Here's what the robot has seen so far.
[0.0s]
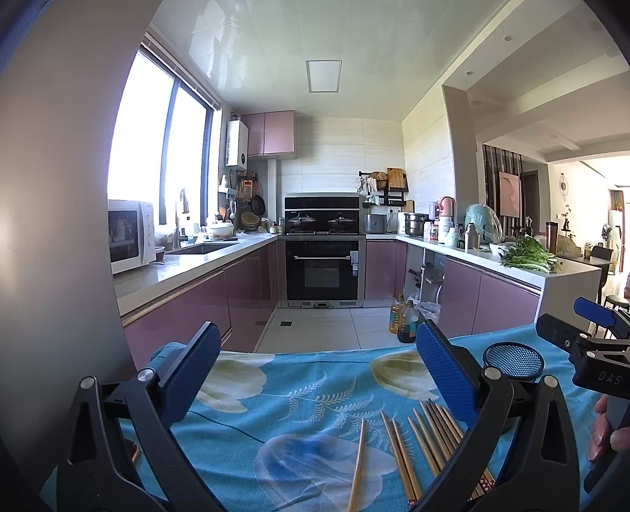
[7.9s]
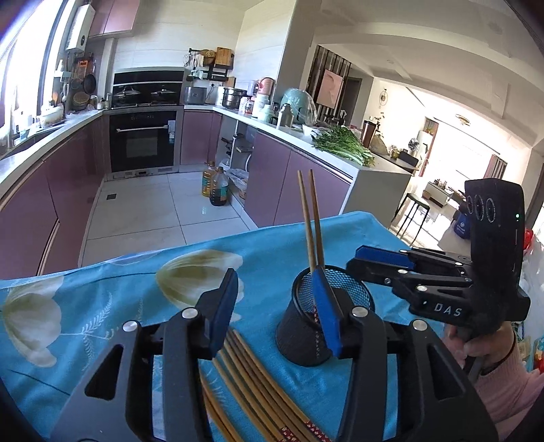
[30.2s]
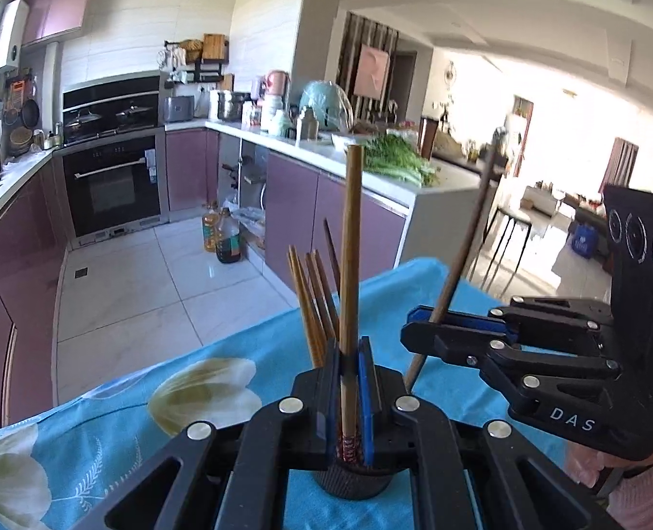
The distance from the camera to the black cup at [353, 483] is 0.6 feet.
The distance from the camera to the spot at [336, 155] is 3.4 feet.
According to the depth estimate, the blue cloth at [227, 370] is 1.0 feet from the camera.
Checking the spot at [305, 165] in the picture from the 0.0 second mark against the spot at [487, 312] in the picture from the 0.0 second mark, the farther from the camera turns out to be the spot at [305, 165] in the picture from the 0.0 second mark.
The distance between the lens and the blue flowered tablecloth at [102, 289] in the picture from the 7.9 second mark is 0.7 feet.
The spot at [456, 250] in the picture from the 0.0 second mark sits 4.1 feet from the camera.
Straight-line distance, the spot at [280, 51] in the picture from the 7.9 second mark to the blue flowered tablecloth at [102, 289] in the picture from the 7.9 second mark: 6.7 feet.
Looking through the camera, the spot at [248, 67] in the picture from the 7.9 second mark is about 6.4 feet away.
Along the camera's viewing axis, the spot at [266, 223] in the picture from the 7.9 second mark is 4.6 feet out.
